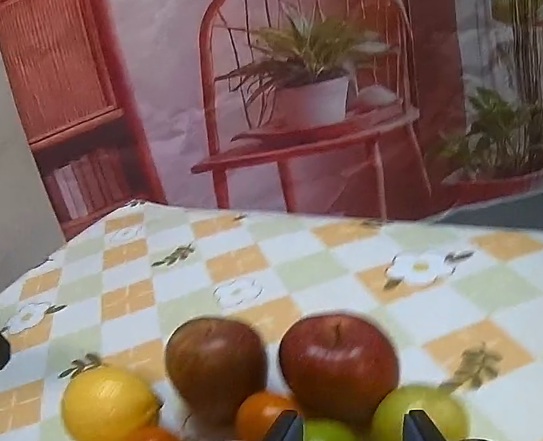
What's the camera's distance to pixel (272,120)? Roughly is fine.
945 millimeters
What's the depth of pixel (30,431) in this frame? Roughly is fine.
327 millimeters
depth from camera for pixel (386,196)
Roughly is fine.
1047 millimeters
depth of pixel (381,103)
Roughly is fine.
975 millimeters
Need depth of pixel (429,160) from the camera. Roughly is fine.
1043 millimeters
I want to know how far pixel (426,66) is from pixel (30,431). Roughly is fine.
931 millimeters
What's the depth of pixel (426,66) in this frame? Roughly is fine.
966 millimeters
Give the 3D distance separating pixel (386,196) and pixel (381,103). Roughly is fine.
199 millimeters
